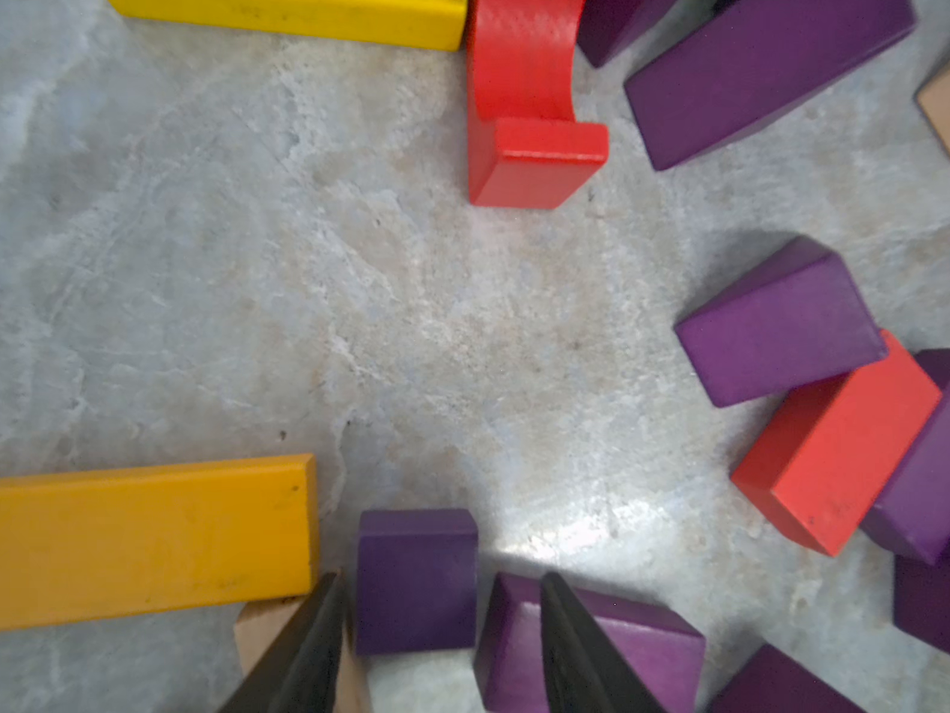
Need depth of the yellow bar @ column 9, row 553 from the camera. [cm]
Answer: 8.7 cm.
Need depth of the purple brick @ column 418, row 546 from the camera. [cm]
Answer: 9.9 cm.
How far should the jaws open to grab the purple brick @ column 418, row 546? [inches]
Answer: 1.1 in, roughly.
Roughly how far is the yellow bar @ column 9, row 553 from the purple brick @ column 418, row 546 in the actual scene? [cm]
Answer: Somewhere around 8.9 cm.
